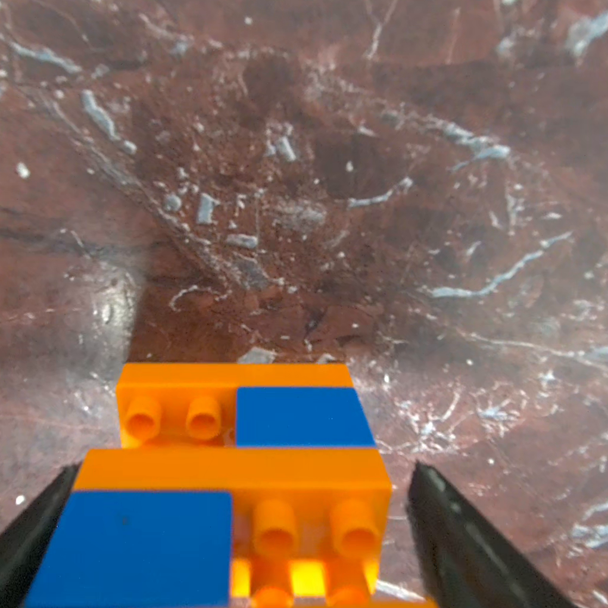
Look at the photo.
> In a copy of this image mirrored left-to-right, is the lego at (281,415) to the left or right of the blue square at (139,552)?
Left.
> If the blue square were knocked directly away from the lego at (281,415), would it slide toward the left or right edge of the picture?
Left.
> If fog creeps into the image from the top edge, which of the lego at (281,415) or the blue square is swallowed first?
The lego.
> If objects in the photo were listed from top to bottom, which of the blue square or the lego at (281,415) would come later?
The blue square.
